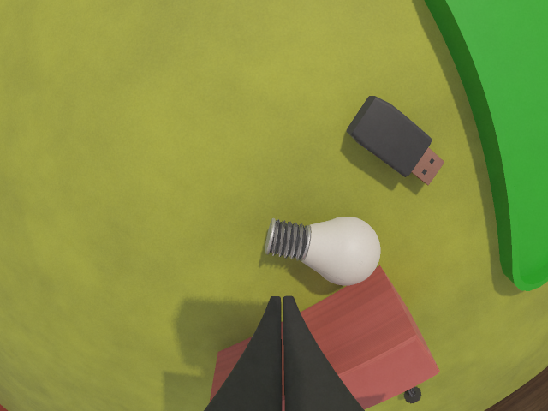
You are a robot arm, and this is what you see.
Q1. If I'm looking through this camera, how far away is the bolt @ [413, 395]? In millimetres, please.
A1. 161 mm

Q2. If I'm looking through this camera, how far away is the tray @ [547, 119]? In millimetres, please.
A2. 87 mm

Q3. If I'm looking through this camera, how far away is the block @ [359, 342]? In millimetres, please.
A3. 94 mm

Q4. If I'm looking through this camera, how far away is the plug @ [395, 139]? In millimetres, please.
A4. 89 mm

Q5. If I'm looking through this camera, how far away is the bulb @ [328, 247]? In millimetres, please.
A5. 92 mm

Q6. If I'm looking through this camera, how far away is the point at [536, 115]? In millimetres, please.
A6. 87 mm

